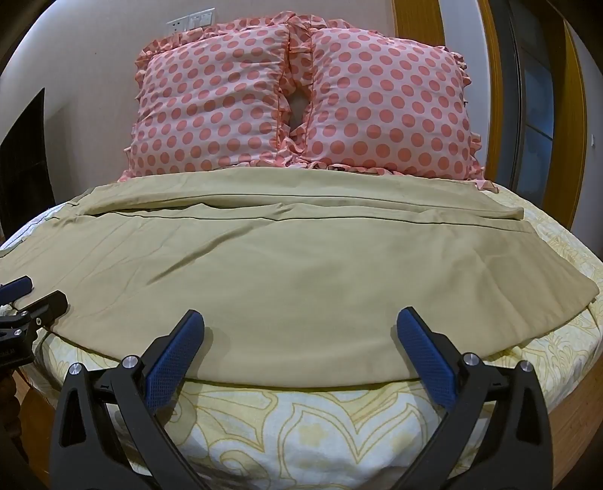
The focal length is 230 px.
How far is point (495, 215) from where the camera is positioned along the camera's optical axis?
233mm

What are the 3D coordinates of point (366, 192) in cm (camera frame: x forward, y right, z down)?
(28.1, 8.2, -6.8)

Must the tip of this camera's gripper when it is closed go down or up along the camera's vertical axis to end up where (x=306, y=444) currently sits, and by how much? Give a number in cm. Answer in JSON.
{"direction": "down", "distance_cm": 3.3}

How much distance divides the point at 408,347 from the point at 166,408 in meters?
0.108

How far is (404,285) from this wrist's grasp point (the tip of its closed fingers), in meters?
0.064

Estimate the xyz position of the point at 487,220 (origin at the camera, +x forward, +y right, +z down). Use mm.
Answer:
(218, 229, -32)

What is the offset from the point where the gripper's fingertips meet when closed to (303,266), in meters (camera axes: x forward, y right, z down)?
(0.028, 0.000, -0.023)

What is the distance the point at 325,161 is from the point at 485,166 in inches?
23.38

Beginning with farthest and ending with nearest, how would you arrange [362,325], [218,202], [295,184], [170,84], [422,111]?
[170,84], [422,111], [295,184], [218,202], [362,325]

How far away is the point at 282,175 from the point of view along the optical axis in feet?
1.039

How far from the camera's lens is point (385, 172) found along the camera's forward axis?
1.364 feet

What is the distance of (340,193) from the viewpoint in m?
0.271

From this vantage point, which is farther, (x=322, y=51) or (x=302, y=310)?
(x=322, y=51)

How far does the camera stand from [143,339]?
0.097m

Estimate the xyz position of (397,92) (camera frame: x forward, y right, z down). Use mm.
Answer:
(362, 193, -306)

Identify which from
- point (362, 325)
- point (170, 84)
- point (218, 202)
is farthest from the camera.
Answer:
point (170, 84)

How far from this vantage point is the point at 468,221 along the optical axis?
21.5cm

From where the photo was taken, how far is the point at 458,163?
0.388 metres

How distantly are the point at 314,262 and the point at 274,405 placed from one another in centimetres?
10.3

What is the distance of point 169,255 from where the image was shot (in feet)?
0.556

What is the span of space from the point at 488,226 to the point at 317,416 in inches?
10.44

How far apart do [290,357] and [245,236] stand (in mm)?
125

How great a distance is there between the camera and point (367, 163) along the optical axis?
1.398 feet

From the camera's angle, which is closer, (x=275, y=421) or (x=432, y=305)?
(x=275, y=421)

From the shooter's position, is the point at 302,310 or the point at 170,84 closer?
the point at 302,310

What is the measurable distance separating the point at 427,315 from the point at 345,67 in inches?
19.14

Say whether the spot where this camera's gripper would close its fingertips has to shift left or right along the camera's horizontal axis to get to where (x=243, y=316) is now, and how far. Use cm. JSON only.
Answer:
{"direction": "left", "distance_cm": 3.2}
